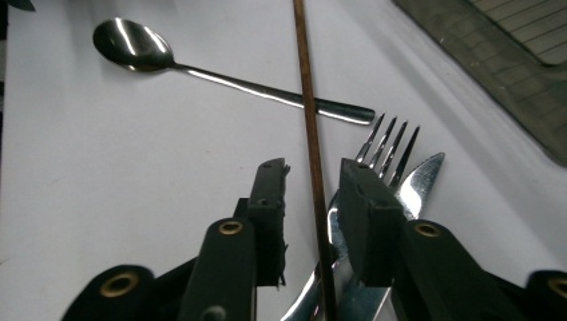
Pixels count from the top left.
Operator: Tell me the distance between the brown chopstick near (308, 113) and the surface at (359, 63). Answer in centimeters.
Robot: 4.7
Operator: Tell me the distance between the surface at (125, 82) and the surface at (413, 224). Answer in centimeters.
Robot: 19.3
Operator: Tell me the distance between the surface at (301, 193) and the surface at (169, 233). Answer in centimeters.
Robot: 6.7
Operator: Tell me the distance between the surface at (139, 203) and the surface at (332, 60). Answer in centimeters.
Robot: 13.5
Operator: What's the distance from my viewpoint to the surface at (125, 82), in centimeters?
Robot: 19.0
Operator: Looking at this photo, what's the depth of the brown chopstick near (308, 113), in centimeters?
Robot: 15.8
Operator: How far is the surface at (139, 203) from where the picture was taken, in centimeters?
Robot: 14.9
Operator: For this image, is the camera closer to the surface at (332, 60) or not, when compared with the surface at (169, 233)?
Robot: no
